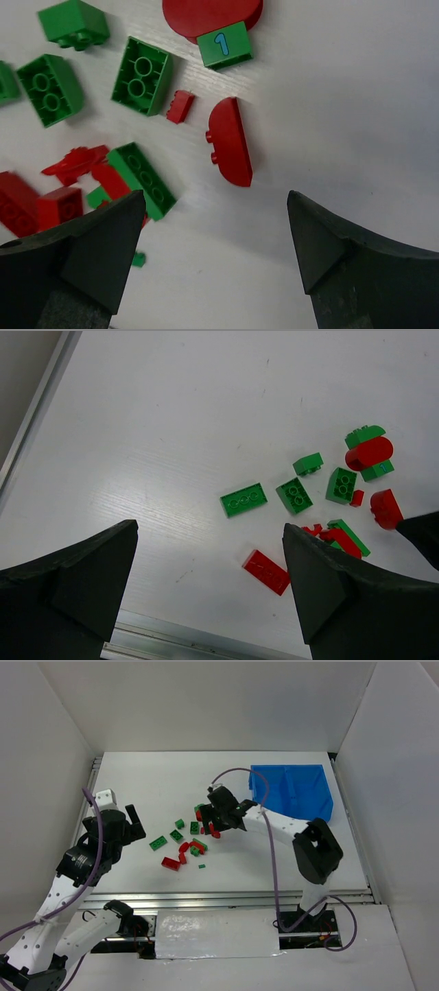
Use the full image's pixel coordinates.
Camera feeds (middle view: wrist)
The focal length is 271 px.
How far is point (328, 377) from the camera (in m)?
0.455
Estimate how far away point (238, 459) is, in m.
0.412
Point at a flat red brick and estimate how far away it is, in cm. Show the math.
Location: (265, 571)
Edge pixels: (248, 557), (287, 586)
Size in the image = √((287 − 248)² + (586 − 557)²) = 49 px
Real size ≈ 6.7 cm
Depth = focal length × real size / size in the image = 271 × 6.7 / 49 = 37.1 cm
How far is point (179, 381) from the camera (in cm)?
42.3
